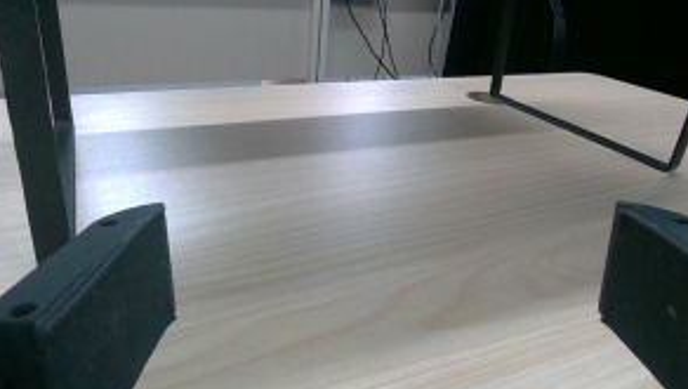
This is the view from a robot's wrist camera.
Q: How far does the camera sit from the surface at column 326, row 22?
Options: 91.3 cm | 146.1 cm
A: 146.1 cm
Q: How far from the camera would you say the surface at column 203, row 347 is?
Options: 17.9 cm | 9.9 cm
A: 17.9 cm
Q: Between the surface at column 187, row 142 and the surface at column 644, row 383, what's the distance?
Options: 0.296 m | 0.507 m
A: 0.296 m
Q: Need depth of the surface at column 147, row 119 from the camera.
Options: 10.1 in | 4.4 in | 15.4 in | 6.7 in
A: 15.4 in
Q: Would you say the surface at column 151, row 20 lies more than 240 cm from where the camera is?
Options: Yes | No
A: No
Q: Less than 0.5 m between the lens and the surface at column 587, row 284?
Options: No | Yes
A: Yes
